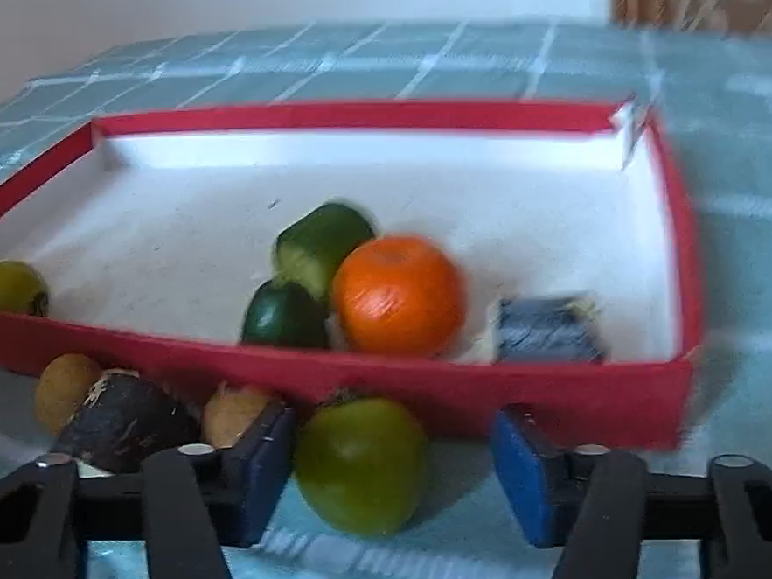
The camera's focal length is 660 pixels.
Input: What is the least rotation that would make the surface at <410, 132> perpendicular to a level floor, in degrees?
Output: 24
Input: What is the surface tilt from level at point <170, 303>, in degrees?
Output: 1
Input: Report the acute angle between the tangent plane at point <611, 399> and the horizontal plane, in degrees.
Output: 89
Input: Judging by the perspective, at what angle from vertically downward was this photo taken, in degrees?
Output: 56
